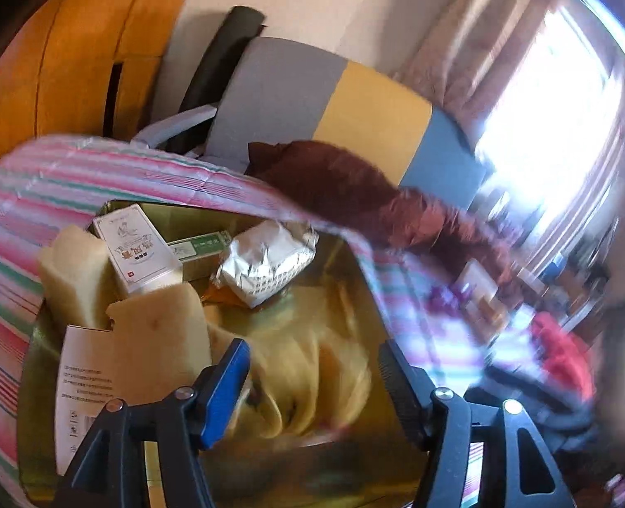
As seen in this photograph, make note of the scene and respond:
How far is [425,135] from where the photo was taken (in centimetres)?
84.7

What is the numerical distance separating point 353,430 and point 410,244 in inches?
13.45

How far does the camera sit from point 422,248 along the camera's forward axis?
46.1 cm

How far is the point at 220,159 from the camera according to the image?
86.3cm

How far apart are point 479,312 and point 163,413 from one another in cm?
49.5

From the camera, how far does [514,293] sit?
0.491 metres

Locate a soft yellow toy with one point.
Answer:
[311,358]

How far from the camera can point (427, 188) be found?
0.942 meters

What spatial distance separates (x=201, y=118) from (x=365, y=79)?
0.591m

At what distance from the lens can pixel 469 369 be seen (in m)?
0.291

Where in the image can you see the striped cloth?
[51, 185]

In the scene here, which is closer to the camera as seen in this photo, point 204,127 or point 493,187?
point 204,127

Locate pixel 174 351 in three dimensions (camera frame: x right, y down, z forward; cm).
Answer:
(-6.7, 4.6, 10.3)

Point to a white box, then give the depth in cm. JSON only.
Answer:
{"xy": [133, 251], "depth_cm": 16.5}

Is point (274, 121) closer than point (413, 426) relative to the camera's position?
No

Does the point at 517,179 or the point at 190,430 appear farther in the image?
the point at 517,179

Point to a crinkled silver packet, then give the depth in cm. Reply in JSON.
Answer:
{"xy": [266, 263], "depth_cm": 19.5}

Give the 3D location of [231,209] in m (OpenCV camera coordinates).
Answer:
(-0.112, -0.063, 0.338)

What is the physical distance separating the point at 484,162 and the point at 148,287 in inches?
47.64

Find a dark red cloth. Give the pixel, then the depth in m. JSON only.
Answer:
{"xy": [352, 185], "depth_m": 0.380}

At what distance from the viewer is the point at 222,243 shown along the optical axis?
0.786 ft

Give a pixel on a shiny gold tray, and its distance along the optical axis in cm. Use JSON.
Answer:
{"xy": [361, 276], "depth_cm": 25.6}

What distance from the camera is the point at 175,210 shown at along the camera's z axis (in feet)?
0.740
